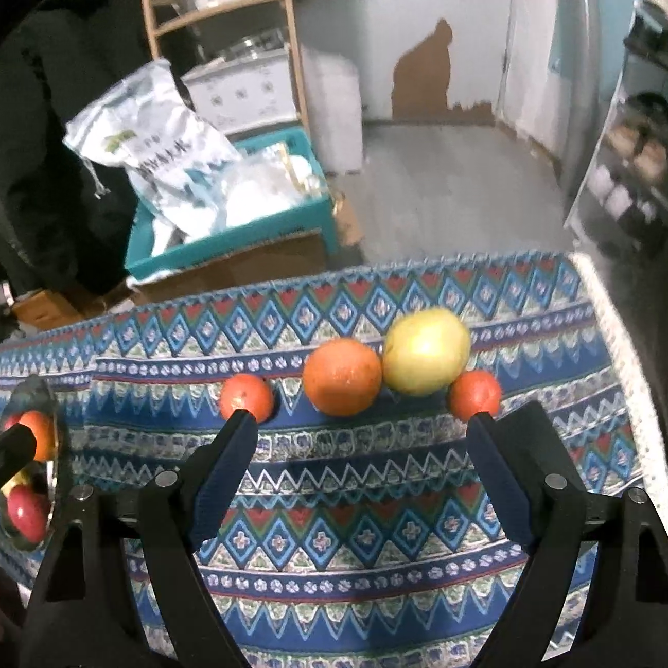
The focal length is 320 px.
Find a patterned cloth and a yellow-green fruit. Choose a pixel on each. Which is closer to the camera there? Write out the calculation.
Patterned cloth: at (362, 547), depth ≈ 21.6 cm
Yellow-green fruit: at (427, 347), depth ≈ 23.9 cm
Depths: 21.6 < 23.9
Answer: patterned cloth
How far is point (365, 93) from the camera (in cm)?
117.9
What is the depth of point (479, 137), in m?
1.256
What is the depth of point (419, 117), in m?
1.317
